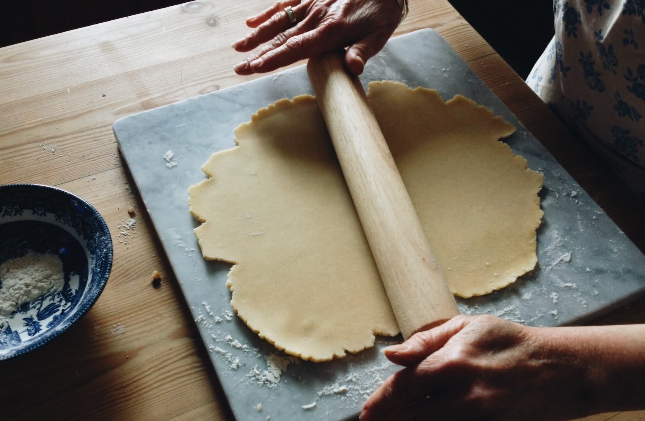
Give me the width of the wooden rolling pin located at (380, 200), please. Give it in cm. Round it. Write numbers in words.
five centimetres

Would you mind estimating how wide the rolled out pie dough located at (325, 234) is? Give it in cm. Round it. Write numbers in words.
thirty-five centimetres

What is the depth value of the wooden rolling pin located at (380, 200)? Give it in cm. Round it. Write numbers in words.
seventy centimetres

